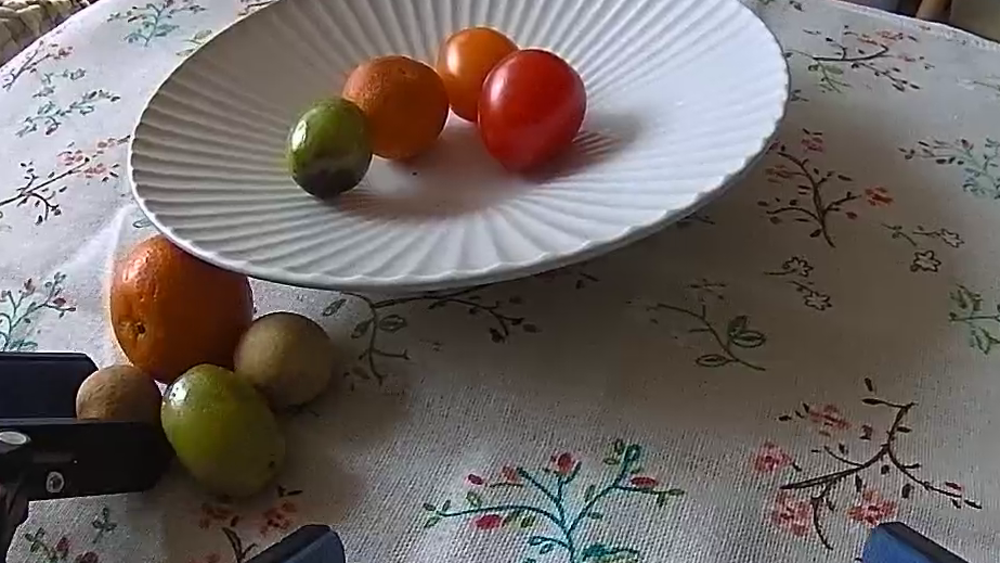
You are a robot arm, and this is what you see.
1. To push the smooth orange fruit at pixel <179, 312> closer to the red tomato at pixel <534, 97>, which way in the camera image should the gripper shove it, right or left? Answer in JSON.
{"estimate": "right"}
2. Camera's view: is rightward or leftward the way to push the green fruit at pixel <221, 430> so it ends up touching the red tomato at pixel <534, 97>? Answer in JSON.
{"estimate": "rightward"}
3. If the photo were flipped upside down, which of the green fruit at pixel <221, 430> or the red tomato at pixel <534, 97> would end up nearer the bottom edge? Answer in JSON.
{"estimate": "the red tomato"}
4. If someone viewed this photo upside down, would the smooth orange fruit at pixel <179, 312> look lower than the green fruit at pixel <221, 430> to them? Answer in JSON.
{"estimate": "yes"}
